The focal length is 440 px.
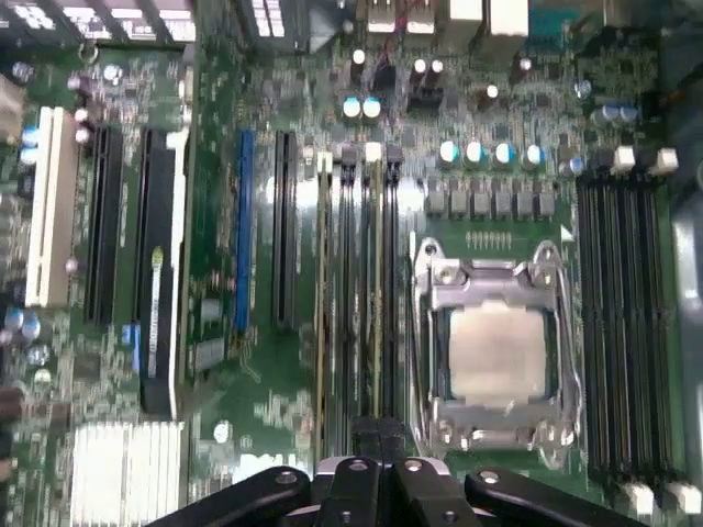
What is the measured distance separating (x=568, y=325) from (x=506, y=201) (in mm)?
64

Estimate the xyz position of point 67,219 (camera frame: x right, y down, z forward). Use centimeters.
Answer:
(-12.7, -2.2, 19.3)

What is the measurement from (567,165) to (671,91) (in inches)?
2.43

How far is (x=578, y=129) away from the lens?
0.697 ft

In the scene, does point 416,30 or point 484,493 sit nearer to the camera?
point 484,493

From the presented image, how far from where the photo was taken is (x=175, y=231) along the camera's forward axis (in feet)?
0.43

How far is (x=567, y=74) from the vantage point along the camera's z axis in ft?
0.71

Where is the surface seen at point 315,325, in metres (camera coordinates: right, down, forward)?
(-0.016, 0.025, 0.195)

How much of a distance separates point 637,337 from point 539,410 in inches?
2.34

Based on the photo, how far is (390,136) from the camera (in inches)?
8.20

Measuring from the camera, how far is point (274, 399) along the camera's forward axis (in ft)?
0.64

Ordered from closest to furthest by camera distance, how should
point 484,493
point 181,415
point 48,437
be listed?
1. point 484,493
2. point 181,415
3. point 48,437

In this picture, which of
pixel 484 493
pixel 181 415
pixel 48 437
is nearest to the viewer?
pixel 484 493

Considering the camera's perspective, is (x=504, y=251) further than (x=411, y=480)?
Yes

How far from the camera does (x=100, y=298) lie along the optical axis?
7.47 inches

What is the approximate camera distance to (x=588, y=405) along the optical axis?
0.20 m

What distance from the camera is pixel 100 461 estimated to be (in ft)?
0.59

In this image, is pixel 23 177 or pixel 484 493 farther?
pixel 23 177

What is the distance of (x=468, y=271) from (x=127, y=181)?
0.535ft

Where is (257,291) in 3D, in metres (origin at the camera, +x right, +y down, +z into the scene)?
(-0.043, 0.010, 0.199)

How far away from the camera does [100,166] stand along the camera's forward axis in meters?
0.19

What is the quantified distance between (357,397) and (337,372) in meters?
0.01
